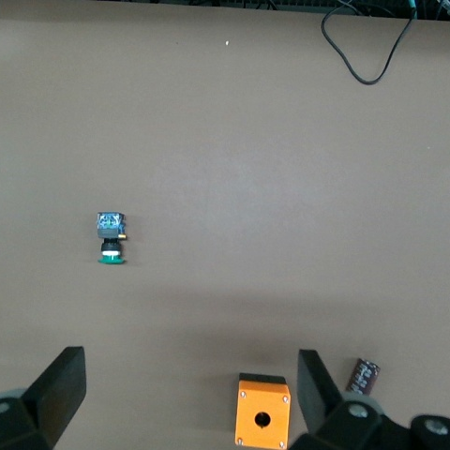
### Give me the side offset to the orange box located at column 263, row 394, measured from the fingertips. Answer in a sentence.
Lining my fingers up with the orange box located at column 263, row 394 takes a sideways move of 76 mm to the right.

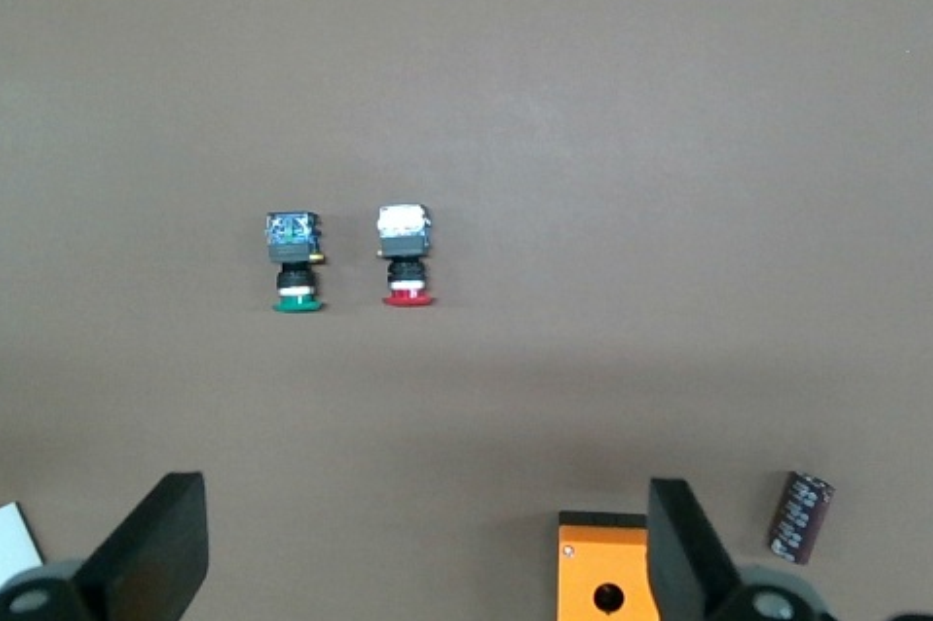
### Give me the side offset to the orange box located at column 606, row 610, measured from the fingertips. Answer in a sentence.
Lining my fingers up with the orange box located at column 606, row 610 takes a sideways move of 102 mm to the right.

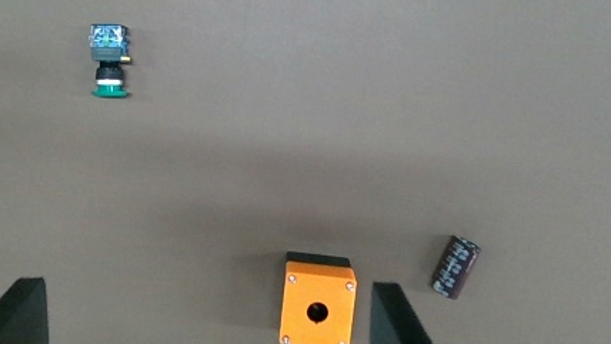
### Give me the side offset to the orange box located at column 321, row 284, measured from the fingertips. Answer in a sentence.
Lining my fingers up with the orange box located at column 321, row 284 takes a sideways move of 87 mm to the right.

